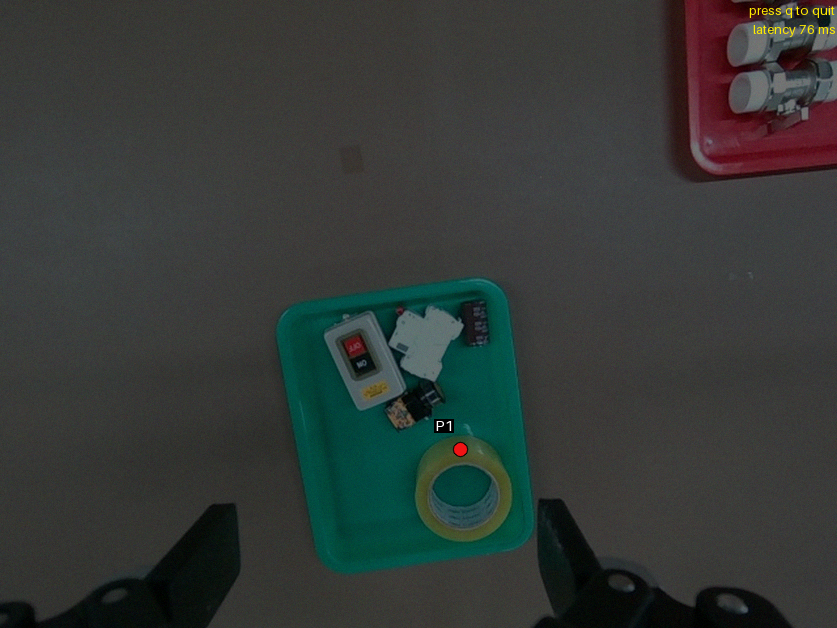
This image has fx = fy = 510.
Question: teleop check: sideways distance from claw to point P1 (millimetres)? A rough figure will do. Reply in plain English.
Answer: With respect to the gripper tips, the lateral displacement of point P1 is 53 mm to the right.

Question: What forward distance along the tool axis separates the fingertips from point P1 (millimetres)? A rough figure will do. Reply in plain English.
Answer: Ignoring sideways offset, point P1 is ahead of the fingertips along the tool axis by 396 mm.

